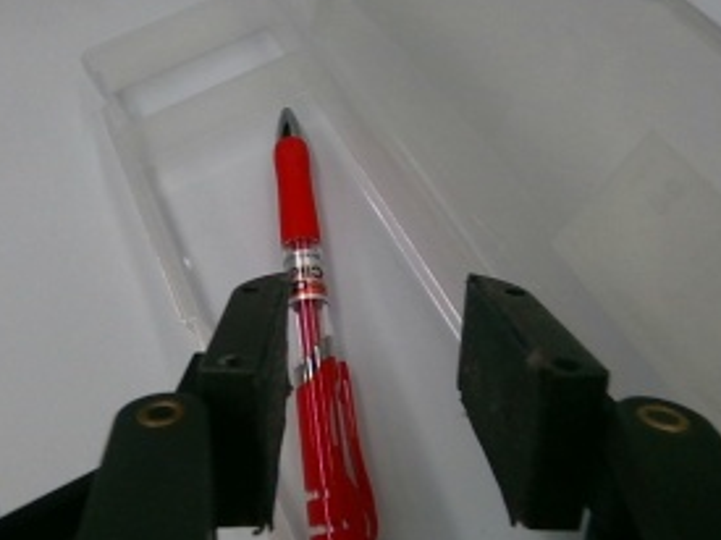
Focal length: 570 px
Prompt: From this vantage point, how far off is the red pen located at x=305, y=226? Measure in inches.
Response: Maybe 6.6 in.

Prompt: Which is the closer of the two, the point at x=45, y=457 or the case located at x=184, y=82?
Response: The point at x=45, y=457 is nearer the lens.

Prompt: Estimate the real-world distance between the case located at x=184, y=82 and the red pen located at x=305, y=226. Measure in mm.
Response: Roughly 90 mm in a straight line.

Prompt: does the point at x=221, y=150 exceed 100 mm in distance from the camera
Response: Yes

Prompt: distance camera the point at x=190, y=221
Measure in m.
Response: The point at x=190, y=221 sits about 0.183 m away.

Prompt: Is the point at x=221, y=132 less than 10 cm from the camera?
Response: No

